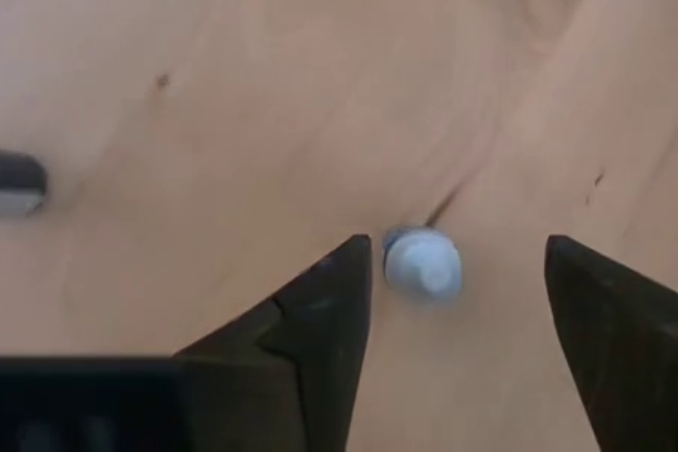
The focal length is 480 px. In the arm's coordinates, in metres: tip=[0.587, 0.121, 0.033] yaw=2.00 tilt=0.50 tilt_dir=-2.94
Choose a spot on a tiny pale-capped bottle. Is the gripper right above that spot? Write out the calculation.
Tiny pale-capped bottle: at (421, 262)
Going straight down, the gripper lands at: (445, 264)
Error right in the image ≈ -0.006 m
Error up in the image ≈ 0.001 m
Image right, in the arm's axes = (cos(yaw), sin(yaw)) = (cos(2.00), sin(2.00)) = (-0.416, 0.909)
Image up, in the arm's axes = (-sin(yaw), cos(yaw)) = (-0.909, -0.416)
Move = error right * image right + error up * image up = -0.006 * (-0.416, 0.909) + 0.001 * (-0.909, -0.416) = (0.002, -0.006) m
Goal = tip + move = (0.587, 0.121) + (0.002, -0.006) = (0.589, 0.115) m
Distance to move = sqrt(0.002^2 + (-0.006)^2) = 0.006 m
Lined up (within 0.02 m)? 0.006 < 0.02, so yes
